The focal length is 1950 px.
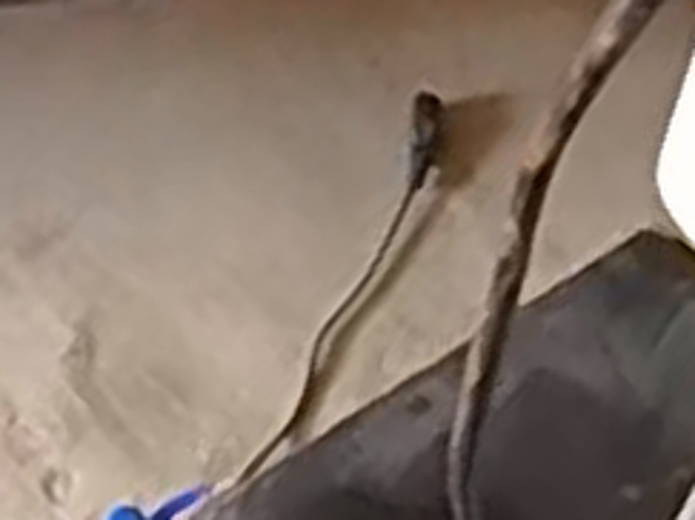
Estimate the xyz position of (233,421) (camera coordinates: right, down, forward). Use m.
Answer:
(-0.059, 0.083, 0.994)

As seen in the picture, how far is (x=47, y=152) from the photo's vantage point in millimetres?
1065

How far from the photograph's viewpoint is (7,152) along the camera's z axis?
1062mm

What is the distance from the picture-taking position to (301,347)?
101.6 centimetres

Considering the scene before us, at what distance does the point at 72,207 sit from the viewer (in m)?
1.049

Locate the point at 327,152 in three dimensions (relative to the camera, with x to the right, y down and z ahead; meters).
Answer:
(-0.011, -0.059, 1.083)

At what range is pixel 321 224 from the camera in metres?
1.054

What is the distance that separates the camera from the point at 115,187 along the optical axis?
1060 millimetres

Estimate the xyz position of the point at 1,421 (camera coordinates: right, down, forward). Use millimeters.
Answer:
(-176, 82, 982)

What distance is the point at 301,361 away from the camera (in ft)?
3.320

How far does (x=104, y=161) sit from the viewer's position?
106.9 centimetres

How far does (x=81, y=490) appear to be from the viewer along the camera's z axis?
970 mm
